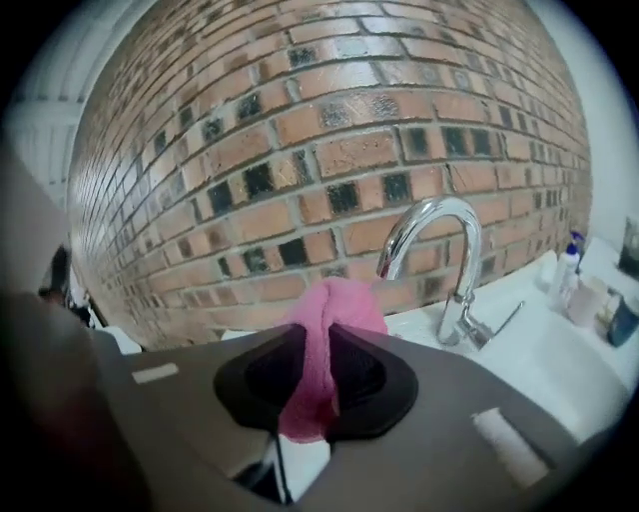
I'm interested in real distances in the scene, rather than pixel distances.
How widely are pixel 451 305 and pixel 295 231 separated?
0.881 ft

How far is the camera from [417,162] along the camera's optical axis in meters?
0.17

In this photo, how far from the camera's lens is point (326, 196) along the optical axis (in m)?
0.20

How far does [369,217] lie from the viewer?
21.0 centimetres

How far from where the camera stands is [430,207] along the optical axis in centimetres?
11.8

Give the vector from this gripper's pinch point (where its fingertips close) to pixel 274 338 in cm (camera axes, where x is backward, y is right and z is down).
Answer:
(3.1, -1.9, -0.5)

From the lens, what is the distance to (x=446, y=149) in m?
0.16

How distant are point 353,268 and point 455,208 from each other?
16.3 centimetres

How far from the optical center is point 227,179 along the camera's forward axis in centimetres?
20.4

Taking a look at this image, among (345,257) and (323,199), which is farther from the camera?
(345,257)

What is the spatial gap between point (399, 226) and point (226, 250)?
0.27 metres

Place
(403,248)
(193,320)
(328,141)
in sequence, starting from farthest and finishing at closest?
(193,320) → (328,141) → (403,248)

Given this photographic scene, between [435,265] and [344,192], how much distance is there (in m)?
0.20

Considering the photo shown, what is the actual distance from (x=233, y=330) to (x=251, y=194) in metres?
0.33

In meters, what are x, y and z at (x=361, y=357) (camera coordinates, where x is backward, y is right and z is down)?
(-0.071, 0.023, 0.057)

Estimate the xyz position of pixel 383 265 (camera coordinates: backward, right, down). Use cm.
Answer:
(-14.1, 6.2, 1.3)

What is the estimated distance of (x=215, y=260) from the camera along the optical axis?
259 millimetres

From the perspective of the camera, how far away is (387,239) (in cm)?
13.8

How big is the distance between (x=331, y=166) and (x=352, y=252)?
0.424 ft

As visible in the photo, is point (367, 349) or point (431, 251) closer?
point (367, 349)

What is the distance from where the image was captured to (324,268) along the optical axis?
245 millimetres

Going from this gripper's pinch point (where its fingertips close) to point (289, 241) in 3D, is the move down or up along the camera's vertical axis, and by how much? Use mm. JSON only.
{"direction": "up", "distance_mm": 70}

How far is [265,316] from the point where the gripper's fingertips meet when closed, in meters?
0.23

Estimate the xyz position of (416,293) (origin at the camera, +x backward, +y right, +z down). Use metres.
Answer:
(-0.248, 0.180, 0.076)

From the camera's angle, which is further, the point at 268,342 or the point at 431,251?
the point at 431,251

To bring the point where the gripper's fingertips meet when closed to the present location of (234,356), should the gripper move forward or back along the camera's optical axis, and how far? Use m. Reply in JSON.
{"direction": "back", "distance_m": 0.051}

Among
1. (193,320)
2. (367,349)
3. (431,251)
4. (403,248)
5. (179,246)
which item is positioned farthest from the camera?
(193,320)
